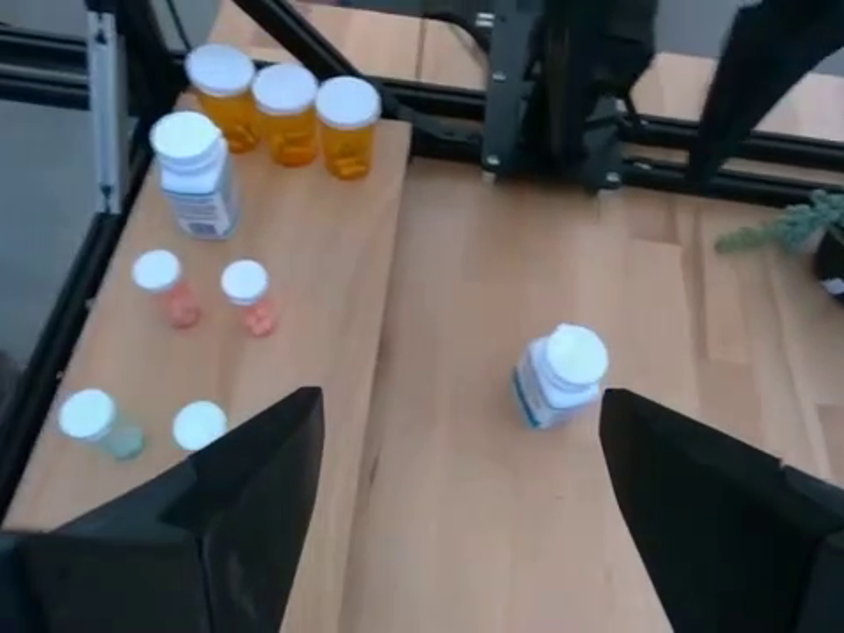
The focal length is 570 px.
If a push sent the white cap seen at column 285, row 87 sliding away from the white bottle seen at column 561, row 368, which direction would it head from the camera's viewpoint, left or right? Left
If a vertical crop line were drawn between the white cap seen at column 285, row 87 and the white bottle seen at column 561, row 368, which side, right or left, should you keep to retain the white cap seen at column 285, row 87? Left
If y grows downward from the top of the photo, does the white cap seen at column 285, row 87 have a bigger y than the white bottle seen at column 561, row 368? No
